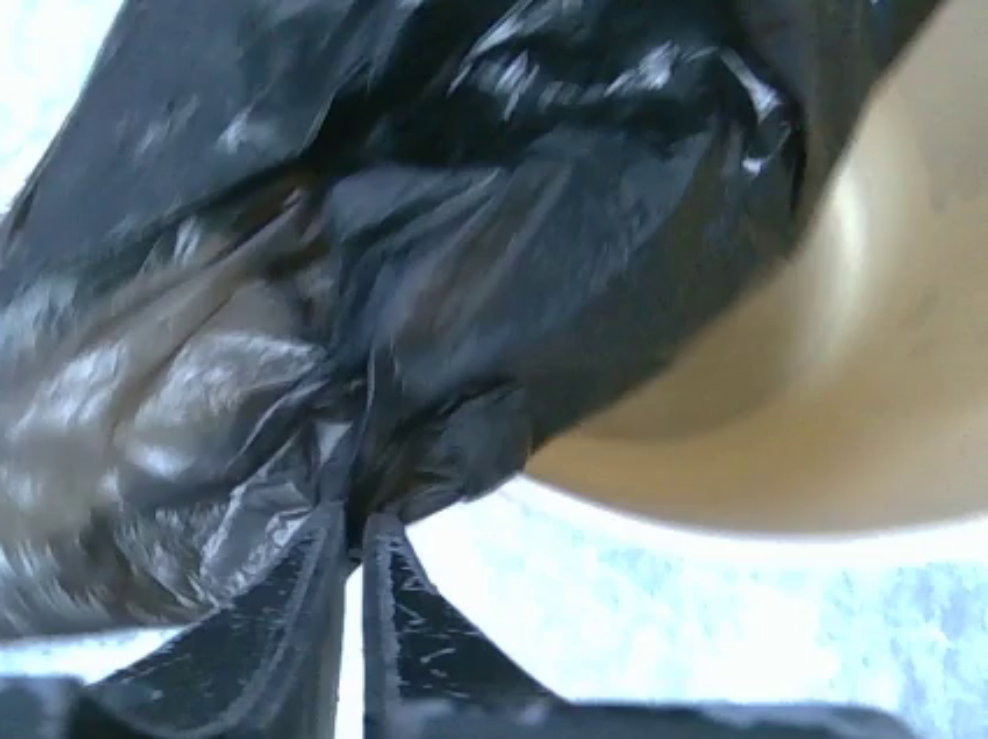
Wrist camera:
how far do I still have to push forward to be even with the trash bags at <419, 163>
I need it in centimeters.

3.3

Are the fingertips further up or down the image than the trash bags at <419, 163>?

down

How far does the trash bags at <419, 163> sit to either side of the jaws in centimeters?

0.9 right

